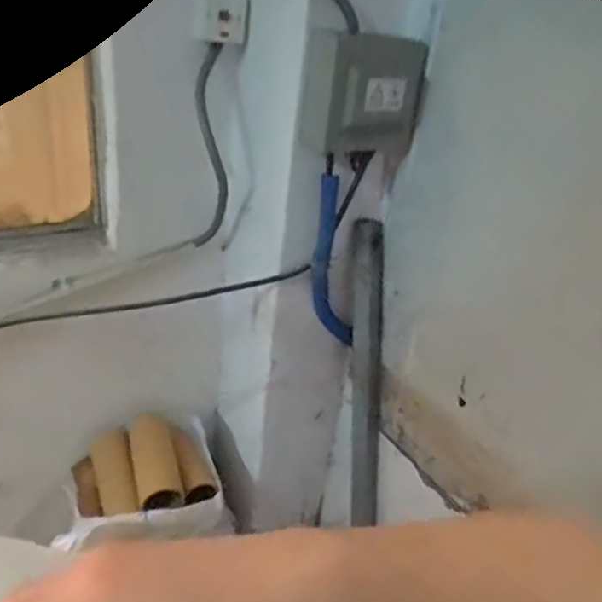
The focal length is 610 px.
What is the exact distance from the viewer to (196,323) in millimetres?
1269

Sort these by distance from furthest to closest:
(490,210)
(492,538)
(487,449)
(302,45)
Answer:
(487,449)
(302,45)
(490,210)
(492,538)

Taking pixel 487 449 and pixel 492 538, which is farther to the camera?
pixel 487 449

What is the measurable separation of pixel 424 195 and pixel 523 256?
246 mm

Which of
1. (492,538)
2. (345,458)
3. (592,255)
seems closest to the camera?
(492,538)

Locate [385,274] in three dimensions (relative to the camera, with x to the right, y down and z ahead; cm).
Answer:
(16.5, -5.2, 118.1)

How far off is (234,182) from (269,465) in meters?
0.647

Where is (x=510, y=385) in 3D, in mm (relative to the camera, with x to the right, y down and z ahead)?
(351, 142, 1015)

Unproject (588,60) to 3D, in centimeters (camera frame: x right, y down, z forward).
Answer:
(23.8, -19.9, 50.3)

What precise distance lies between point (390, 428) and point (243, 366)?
34.3 cm

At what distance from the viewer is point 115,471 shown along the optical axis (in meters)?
1.265

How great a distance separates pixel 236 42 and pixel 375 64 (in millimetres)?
314

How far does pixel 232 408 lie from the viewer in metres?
1.382

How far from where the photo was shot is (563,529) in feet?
1.076

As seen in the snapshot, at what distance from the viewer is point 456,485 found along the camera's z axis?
3.812 feet

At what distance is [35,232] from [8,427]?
392 mm

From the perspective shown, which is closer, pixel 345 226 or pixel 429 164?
pixel 429 164

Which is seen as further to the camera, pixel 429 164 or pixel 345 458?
pixel 345 458

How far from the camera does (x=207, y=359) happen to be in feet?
4.335

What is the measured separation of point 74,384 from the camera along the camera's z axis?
4.103 feet

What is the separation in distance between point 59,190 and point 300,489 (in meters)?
0.866

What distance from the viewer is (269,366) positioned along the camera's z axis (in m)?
1.286

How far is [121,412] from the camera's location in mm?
1308
